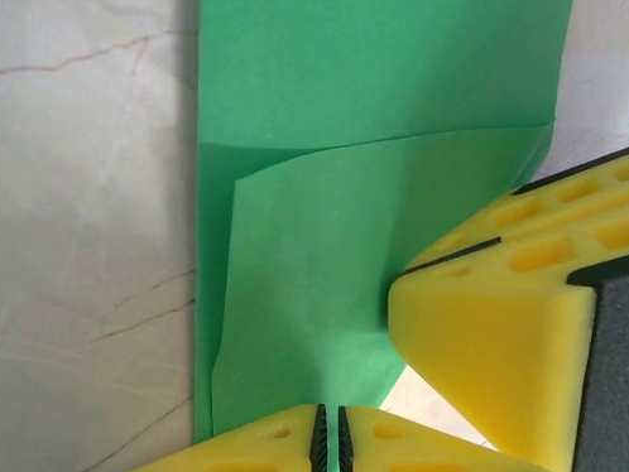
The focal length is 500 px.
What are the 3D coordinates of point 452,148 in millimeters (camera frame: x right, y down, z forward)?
(27, -17, 97)

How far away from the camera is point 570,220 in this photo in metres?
0.087

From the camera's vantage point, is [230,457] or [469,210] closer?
[230,457]

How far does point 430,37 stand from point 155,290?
0.203 feet

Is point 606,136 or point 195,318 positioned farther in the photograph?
point 606,136

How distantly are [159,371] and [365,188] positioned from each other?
1.72 inches

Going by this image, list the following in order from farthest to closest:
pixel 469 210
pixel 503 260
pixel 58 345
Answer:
pixel 469 210 > pixel 503 260 > pixel 58 345

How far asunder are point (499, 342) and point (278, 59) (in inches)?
2.04

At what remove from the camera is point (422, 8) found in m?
0.083

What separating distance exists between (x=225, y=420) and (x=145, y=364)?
0.060ft

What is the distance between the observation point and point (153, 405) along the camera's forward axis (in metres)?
0.071

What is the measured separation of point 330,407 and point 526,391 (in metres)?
0.038

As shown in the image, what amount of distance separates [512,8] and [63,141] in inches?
3.43

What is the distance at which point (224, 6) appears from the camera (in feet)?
0.202

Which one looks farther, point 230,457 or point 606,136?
point 606,136

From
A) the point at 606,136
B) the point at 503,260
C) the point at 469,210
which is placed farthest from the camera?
the point at 606,136

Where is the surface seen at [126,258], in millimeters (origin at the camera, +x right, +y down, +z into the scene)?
(-23, 3, 63)

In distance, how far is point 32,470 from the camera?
0.062m

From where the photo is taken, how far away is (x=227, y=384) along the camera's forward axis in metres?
0.077

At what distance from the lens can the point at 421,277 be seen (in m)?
0.088

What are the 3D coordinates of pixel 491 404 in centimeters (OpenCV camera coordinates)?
(2.8, 2.7, 7.7)

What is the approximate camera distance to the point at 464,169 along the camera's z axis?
10.1cm

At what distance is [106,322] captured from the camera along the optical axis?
6.3cm
